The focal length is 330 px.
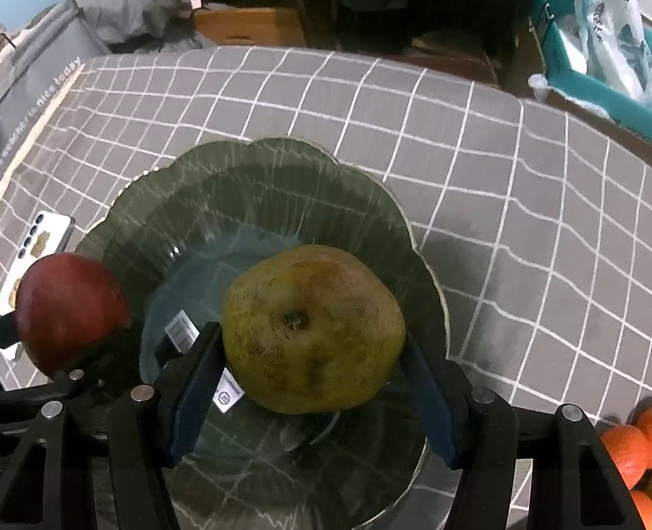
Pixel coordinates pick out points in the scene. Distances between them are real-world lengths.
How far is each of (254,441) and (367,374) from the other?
0.114 m

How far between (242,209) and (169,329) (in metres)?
0.096

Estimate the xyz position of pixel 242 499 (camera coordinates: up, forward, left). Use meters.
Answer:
(-0.137, 0.151, 0.046)

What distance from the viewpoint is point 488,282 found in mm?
158

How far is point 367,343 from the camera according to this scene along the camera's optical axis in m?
0.091

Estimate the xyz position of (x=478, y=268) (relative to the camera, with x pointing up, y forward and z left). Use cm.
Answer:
(-0.3, 16.2, -8.1)

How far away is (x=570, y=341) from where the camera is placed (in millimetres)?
146

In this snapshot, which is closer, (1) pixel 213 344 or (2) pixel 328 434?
(1) pixel 213 344

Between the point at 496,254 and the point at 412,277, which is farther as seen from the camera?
the point at 496,254

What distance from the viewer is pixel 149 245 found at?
0.207 m

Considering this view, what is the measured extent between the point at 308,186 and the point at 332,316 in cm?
10.4

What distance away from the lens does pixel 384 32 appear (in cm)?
57.2

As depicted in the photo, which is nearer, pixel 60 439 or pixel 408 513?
pixel 60 439

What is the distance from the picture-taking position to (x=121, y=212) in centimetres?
19.5

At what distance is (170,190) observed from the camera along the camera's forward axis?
197 millimetres

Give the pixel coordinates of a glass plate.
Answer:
(380, 222)

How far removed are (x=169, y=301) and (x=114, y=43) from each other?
67.4 cm

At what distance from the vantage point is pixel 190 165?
0.630 feet
